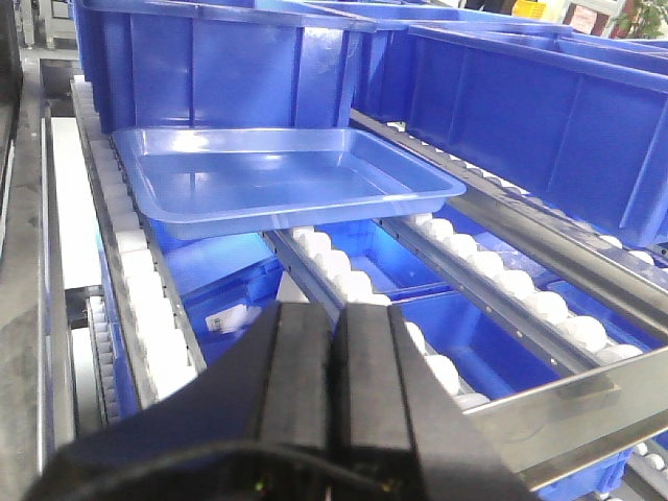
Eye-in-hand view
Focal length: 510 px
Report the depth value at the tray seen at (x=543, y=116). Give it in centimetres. About 64.3 cm
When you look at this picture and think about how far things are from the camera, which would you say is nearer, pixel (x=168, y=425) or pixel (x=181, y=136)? Pixel (x=168, y=425)
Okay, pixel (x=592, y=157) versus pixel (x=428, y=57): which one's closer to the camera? Pixel (x=592, y=157)
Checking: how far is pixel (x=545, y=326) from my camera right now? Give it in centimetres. About 43.4 cm
